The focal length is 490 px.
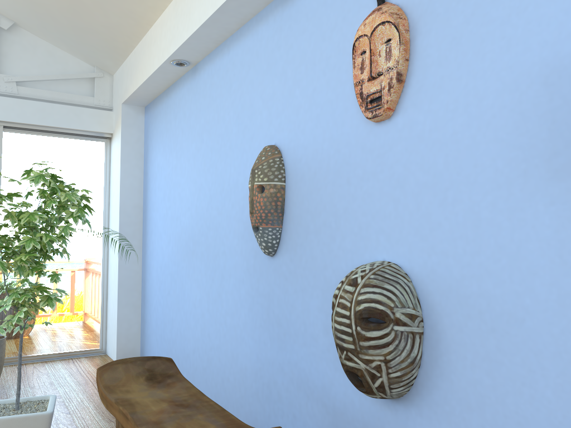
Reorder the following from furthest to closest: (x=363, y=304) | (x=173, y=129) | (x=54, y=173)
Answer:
1. (x=54, y=173)
2. (x=173, y=129)
3. (x=363, y=304)

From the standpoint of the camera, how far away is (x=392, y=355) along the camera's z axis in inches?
60.3

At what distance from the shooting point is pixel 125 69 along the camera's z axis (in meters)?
4.18

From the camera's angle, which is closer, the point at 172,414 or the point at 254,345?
the point at 172,414

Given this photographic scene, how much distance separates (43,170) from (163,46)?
1332 mm

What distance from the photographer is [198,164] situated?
127 inches

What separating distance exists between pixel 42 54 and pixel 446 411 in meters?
4.34

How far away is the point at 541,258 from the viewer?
4.05ft

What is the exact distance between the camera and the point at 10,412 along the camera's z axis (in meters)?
2.28

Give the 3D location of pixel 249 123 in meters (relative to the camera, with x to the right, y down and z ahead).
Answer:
(-0.19, -0.48, 2.63)

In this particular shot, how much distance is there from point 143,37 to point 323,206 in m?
2.46

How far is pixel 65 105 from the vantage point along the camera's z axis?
4.40 meters

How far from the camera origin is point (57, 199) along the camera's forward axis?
2.36m

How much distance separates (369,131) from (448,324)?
2.40 ft

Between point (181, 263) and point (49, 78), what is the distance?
2.19 metres

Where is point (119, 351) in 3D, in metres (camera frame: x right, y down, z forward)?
(-1.40, 1.15, 4.15)

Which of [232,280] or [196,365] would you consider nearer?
[232,280]

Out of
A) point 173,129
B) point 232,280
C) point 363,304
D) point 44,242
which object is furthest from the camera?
point 173,129

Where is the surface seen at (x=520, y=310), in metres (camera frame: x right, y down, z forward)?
(0.61, 0.25, 1.28)

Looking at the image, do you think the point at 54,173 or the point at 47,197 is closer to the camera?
the point at 47,197

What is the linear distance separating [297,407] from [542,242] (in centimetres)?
133

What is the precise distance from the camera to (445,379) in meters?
1.48

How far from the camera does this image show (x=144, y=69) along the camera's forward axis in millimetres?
3676
